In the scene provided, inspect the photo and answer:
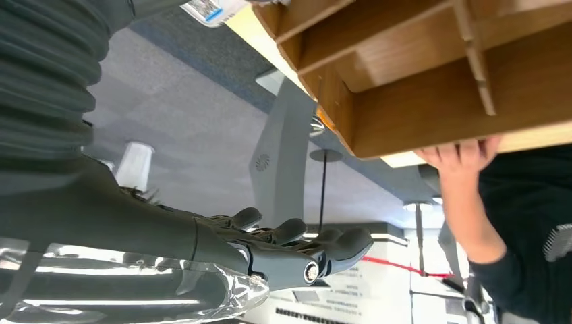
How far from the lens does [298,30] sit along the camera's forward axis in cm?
18.6
